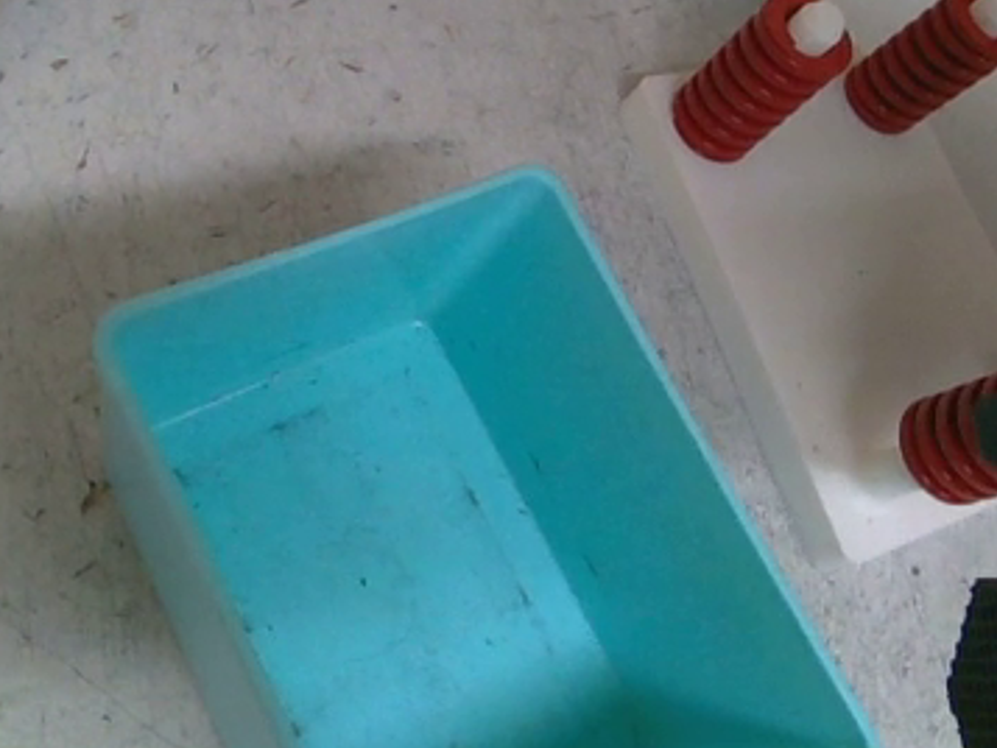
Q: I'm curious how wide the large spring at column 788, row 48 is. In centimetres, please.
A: I'd say 2.8 cm.
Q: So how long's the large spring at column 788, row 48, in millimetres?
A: Estimated 60 mm.
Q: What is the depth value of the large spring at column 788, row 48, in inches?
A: 12.1 in, roughly.
